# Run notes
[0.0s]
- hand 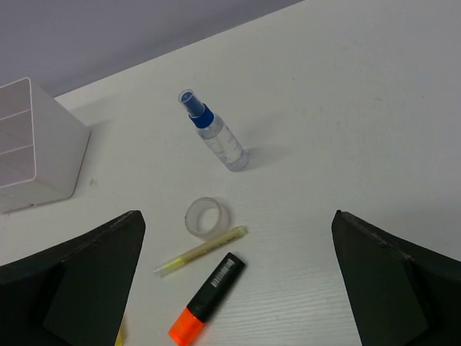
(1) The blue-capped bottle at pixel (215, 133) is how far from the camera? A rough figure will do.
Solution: 34 centimeters
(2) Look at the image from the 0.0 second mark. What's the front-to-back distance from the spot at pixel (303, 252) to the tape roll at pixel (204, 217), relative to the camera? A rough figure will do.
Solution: 7 centimeters
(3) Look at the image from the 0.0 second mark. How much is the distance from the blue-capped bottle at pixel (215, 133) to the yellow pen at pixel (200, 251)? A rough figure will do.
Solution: 14 centimeters
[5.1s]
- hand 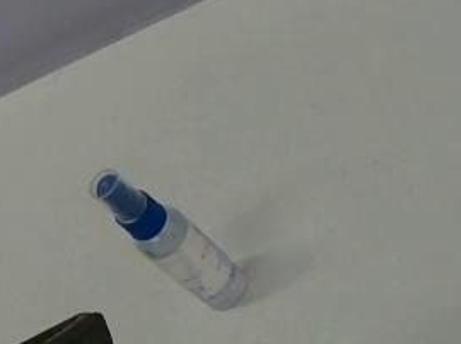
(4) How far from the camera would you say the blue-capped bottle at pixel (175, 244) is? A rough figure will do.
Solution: 37 centimeters
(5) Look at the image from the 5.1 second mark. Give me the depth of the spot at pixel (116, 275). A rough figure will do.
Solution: 48 centimeters
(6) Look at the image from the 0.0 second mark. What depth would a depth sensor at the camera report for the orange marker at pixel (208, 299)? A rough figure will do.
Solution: 32 centimeters
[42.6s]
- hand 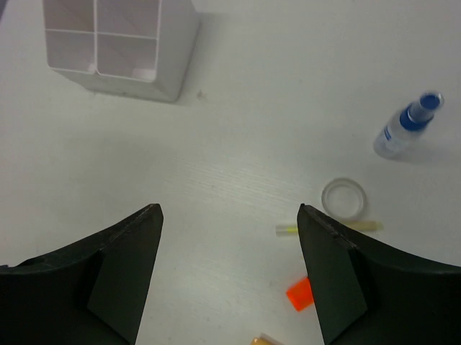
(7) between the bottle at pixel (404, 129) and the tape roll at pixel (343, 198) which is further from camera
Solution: the tape roll
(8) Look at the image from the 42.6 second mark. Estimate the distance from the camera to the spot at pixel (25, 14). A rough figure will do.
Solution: 56 centimeters
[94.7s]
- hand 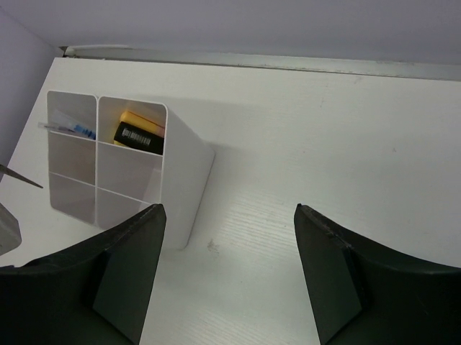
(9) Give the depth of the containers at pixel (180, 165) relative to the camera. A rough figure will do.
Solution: 32 centimeters
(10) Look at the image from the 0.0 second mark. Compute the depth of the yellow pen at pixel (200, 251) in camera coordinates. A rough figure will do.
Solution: 36 centimeters
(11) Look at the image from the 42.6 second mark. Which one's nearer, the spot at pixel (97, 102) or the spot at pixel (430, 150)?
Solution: the spot at pixel (430, 150)
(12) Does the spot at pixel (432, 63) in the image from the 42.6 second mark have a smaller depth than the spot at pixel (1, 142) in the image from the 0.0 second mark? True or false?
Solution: true
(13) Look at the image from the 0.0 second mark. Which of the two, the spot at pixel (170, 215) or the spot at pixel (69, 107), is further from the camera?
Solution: the spot at pixel (69, 107)
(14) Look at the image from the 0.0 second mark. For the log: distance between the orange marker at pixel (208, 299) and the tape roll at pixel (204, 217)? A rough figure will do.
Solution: 10 centimeters
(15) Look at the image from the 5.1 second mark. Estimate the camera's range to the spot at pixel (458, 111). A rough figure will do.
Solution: 42 centimeters
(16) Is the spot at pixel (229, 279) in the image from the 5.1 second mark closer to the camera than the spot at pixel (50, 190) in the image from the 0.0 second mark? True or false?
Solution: true
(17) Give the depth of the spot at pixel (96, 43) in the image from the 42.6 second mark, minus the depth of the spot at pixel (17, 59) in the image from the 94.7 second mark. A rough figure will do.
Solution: -20 centimeters
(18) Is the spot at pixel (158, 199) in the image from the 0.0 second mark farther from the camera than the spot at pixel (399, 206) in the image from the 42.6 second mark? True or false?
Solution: true
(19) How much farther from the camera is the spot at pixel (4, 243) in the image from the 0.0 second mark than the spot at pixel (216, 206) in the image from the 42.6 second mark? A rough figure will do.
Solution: 15 centimeters
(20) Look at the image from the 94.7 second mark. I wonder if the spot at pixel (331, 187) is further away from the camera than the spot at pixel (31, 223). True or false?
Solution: false
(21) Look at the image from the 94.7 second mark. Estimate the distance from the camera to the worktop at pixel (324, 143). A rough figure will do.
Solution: 35 centimeters
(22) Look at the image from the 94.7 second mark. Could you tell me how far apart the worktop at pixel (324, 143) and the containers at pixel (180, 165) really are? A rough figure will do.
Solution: 17 centimeters
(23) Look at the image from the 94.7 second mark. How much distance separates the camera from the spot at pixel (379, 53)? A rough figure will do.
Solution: 36 centimeters
